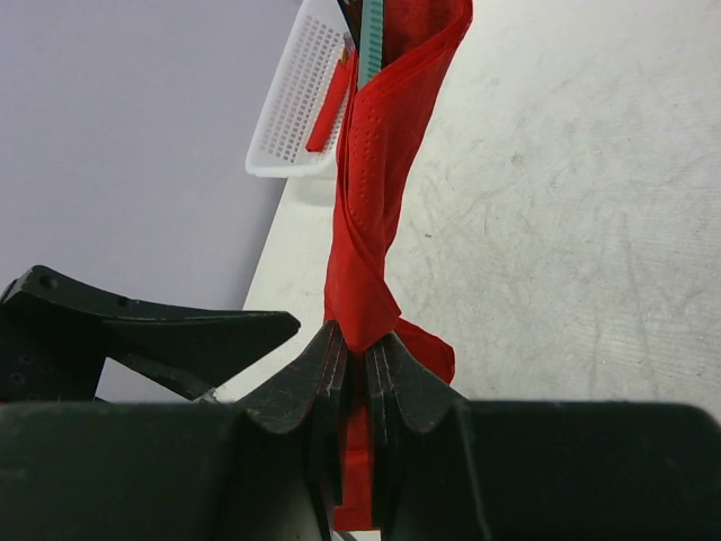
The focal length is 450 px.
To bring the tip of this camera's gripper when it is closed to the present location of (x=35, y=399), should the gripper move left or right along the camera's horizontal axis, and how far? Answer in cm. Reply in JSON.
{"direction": "left", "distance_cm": 12.5}

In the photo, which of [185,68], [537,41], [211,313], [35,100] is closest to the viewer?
[211,313]

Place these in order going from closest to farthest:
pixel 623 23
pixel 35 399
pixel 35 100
pixel 35 399
pixel 623 23
pixel 35 100

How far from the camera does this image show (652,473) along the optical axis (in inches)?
1.17

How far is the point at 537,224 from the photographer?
42.8 cm

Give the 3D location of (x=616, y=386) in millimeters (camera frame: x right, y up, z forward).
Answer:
(198, -90, 337)

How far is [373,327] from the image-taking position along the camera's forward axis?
0.377 feet

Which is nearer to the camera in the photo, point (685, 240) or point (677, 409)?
point (677, 409)

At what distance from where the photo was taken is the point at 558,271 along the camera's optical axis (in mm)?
399

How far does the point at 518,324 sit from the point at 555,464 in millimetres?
408

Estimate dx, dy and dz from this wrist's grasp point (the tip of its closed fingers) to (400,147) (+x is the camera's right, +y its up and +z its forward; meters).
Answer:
(0.013, 0.048, -0.042)

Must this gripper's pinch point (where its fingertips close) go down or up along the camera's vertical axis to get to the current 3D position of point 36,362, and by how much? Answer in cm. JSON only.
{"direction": "down", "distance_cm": 2.0}

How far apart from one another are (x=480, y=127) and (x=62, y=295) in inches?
18.18

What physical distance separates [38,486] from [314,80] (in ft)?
2.704

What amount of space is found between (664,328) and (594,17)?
0.327 meters

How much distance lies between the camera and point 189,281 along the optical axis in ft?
2.586

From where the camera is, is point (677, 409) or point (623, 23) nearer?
point (677, 409)

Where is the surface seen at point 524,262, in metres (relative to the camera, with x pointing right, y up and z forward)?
(0.160, 0.007, 0.426)

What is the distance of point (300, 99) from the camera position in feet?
2.523

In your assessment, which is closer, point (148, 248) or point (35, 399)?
point (35, 399)

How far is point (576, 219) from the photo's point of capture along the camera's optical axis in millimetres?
401

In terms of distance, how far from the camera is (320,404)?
3.05 inches

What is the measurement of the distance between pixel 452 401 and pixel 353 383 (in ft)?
0.145

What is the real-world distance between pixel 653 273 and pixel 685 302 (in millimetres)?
31

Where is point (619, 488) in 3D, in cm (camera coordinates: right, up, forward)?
(1.7, -1.5, 2.9)

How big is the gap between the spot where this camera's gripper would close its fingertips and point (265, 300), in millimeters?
641

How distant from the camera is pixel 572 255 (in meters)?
0.393
